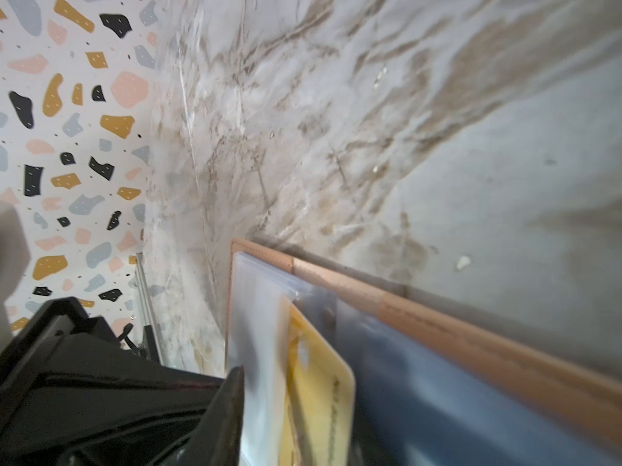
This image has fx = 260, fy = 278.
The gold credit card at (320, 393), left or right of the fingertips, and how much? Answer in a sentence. Compared with the fingertips, the gold credit card at (320, 393) sits off to the side by 0.4 inches to the right.
